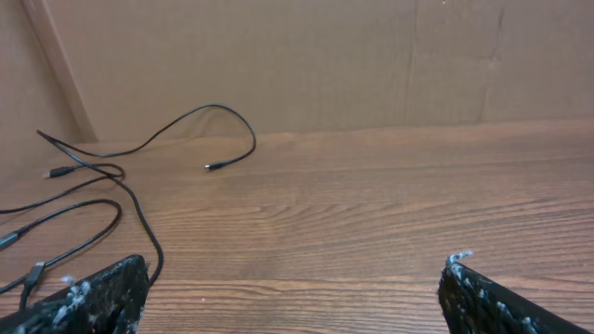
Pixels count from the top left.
(1) In this picture, how far from the camera is the surface at (x=312, y=263)? Tell me briefly.
Solution: Roughly 31.7 centimetres.
(2) Distance from camera: which is greater, the surface at (x=163, y=320) or the surface at (x=250, y=81)? Tell me briefly.
Solution: Probably the surface at (x=250, y=81).
(3) Has the surface at (x=498, y=51) got more than 73 centimetres of space between it and the camera?
Solution: Nope
